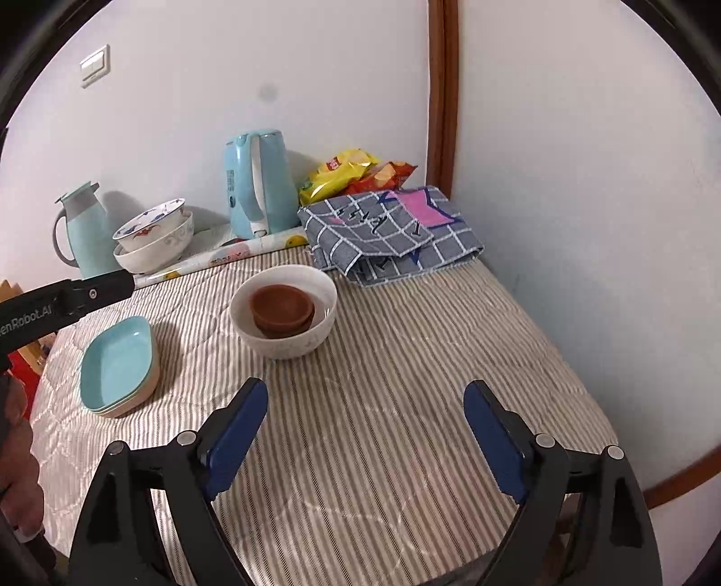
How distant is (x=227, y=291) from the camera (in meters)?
0.396

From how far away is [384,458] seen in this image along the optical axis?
0.226 meters

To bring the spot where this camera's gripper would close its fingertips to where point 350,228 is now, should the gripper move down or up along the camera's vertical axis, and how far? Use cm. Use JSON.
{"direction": "up", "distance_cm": 16.0}

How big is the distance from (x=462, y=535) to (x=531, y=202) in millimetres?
506

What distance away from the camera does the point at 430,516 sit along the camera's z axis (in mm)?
184

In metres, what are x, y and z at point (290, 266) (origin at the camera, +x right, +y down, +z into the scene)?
(-0.095, -0.051, 0.336)

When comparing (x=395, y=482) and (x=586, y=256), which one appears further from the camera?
(x=586, y=256)

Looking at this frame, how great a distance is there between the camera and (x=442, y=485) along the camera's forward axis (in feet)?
0.672

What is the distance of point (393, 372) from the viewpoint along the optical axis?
0.966ft

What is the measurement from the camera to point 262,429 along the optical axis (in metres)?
0.242

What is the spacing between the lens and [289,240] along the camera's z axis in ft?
1.508

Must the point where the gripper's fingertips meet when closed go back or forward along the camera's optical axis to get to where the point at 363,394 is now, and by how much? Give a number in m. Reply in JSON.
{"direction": "forward", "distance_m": 0.146}

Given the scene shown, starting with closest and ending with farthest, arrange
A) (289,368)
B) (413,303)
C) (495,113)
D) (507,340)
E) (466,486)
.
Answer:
(466,486), (289,368), (507,340), (413,303), (495,113)

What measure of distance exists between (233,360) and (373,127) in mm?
575

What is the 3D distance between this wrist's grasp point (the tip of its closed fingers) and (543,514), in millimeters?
97

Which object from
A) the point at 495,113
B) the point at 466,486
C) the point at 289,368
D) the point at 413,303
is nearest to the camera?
the point at 466,486

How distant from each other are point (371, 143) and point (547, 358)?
579 millimetres

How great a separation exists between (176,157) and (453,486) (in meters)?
0.740

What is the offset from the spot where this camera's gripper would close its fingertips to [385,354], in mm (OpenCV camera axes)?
(20, 17, 183)

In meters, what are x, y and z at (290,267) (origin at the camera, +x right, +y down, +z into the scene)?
(-0.095, -0.049, 0.337)

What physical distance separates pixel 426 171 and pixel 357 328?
53.7cm

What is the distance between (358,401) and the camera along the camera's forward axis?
0.269 meters

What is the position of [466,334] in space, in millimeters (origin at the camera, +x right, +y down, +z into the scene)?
(126, 34, 332)

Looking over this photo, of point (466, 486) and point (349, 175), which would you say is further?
point (349, 175)

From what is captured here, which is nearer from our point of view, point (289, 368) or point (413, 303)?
point (289, 368)

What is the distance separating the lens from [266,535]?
167mm

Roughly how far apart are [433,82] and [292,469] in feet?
2.528
